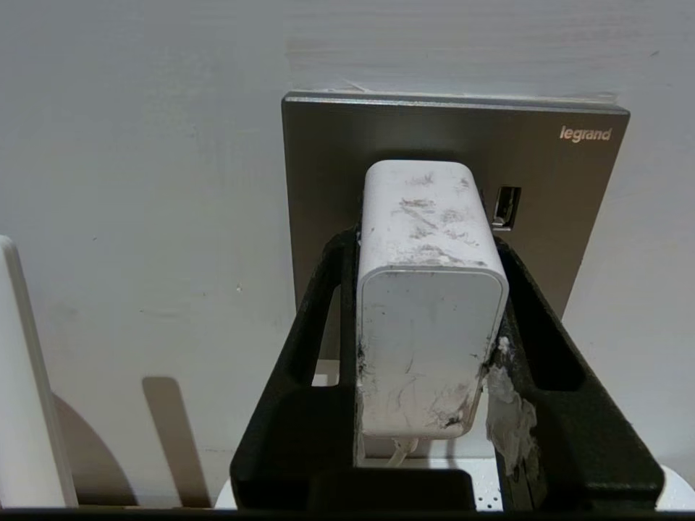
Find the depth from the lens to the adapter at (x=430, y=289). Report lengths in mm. About 95 mm.
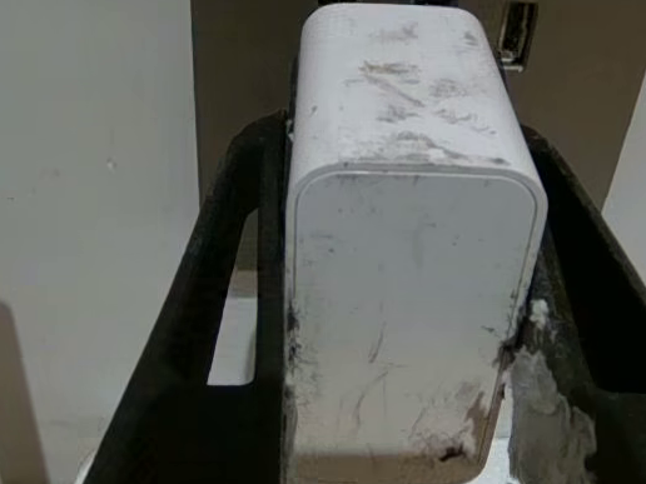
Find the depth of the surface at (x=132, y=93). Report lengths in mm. About 167 mm.
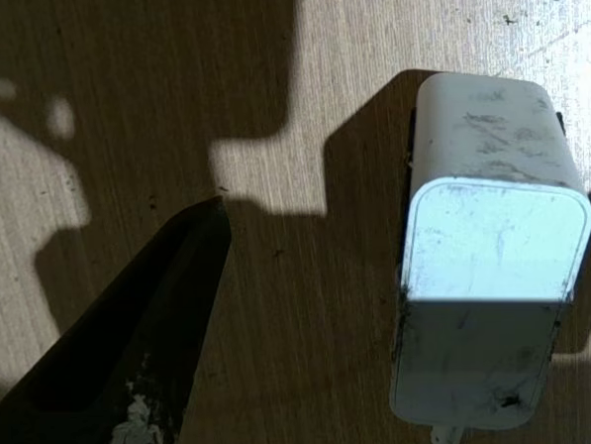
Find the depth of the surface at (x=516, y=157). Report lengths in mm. About 101 mm.
